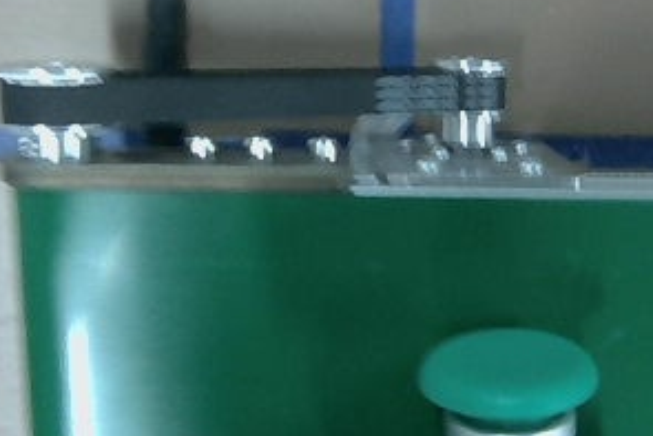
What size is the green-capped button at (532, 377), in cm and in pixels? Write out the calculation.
Real size ≈ 4.3 cm
Edge pixels: (419, 377), (598, 377)
Size in pixels = 598 - 419 = 179 px
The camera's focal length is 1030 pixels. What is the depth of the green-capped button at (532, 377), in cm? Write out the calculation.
Distance from the camera = focal length · real size / size in pixels = 1030 · 4.3 / 179 = 24.7 cm
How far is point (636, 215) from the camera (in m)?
0.241
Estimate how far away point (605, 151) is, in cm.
31.1
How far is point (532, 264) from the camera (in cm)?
24.3
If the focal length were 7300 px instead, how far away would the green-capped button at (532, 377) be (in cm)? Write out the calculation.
Distance from the camera = focal length · real size / size in pixels = 7300 · 4.3 / 179 = 175.4 cm
